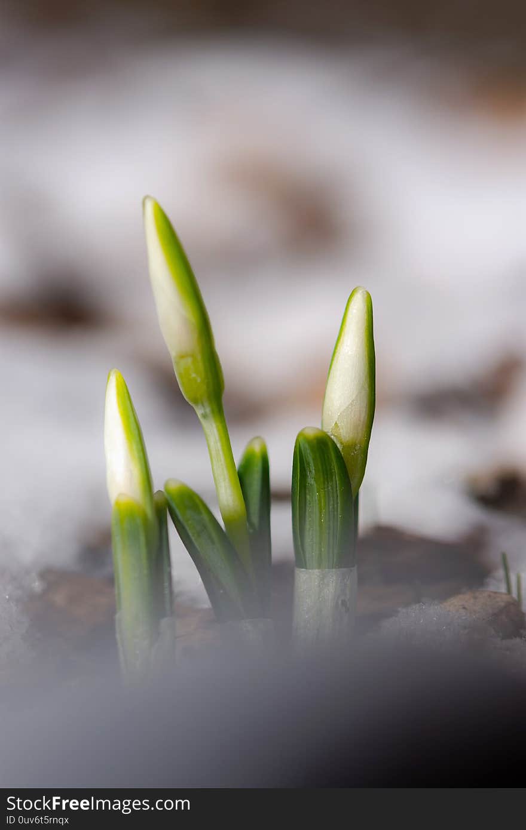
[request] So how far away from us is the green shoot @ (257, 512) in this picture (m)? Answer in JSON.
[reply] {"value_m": 0.182}
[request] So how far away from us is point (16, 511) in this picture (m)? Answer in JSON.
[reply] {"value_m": 0.233}
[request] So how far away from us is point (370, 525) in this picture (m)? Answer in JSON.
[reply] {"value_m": 0.259}
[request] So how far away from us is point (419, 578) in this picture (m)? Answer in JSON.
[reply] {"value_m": 0.234}
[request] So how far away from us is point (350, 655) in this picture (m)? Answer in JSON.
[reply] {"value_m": 0.174}
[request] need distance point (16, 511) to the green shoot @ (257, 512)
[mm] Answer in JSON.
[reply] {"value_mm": 72}
